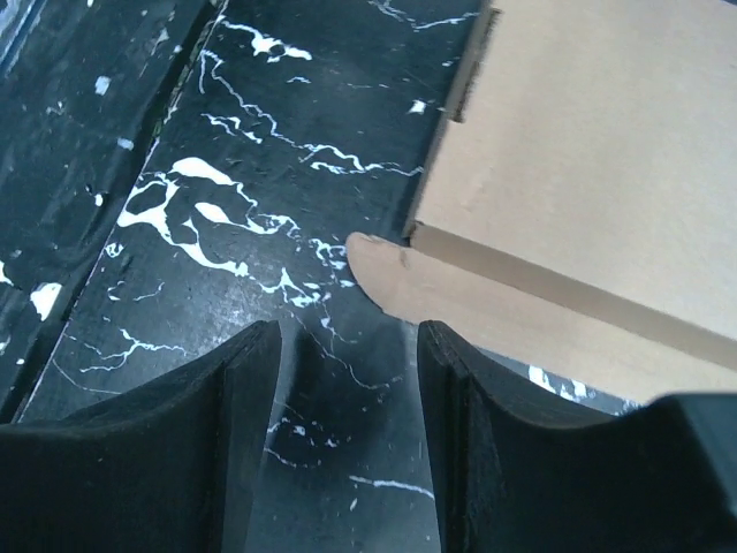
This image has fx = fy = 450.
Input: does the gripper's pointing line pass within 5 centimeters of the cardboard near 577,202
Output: no
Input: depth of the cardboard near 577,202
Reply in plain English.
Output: Close to 16 centimeters.
